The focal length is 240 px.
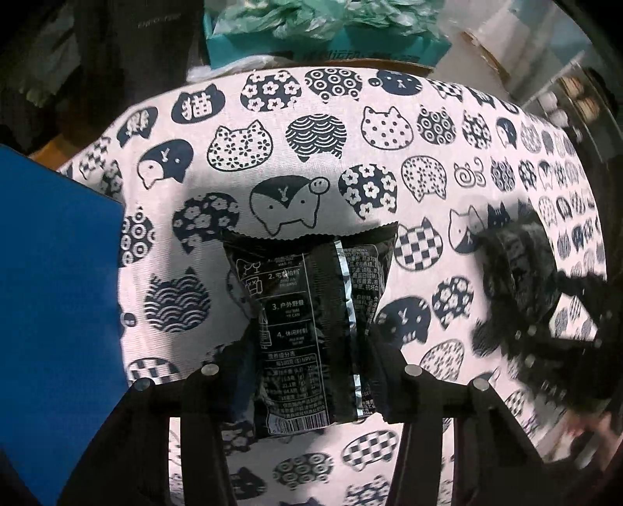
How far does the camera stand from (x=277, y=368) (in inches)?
3.58

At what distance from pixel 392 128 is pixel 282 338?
0.154 m

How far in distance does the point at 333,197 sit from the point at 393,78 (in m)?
0.116

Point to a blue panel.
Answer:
[55, 304]

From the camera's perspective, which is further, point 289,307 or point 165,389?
point 289,307

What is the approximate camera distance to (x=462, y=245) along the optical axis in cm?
15.0

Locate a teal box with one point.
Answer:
(327, 43)

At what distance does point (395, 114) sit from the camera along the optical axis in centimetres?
14.3

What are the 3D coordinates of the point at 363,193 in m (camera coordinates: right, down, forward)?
(0.033, -0.043, 0.144)

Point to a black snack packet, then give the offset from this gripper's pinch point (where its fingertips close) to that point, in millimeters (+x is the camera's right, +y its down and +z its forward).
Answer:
(304,323), offset (-2, -10, -38)

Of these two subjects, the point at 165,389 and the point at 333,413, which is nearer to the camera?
the point at 165,389

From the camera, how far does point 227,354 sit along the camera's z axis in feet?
0.272

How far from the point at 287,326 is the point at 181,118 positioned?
14.9cm

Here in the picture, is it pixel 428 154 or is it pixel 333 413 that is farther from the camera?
pixel 428 154

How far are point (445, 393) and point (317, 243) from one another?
0.079 meters

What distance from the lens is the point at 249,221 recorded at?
0.433ft

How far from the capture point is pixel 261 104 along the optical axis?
0.433ft

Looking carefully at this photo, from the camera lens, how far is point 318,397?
0.090 meters

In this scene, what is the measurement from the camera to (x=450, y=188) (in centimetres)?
15.2

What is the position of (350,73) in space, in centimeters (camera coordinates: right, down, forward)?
(3.0, -14.0, 13.4)

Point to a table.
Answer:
[460, 129]
